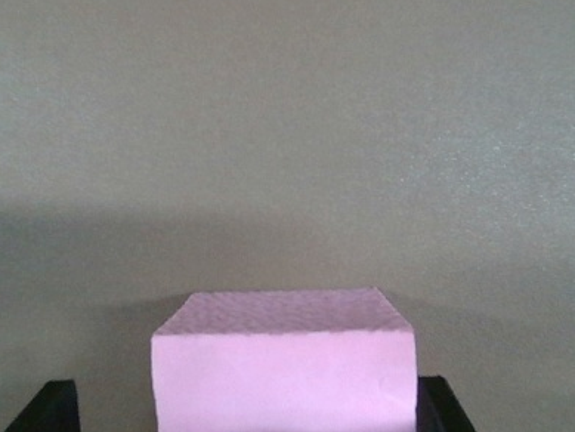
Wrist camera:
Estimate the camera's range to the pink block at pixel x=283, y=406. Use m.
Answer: Roughly 0.124 metres.
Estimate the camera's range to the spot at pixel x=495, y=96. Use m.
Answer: Roughly 0.184 metres.
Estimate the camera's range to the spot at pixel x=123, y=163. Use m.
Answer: Roughly 0.186 metres.
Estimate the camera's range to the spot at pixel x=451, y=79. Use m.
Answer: Roughly 0.184 metres.
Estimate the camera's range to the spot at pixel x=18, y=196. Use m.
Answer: Roughly 0.186 metres.
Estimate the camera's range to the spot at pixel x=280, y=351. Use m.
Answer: Roughly 0.124 metres.
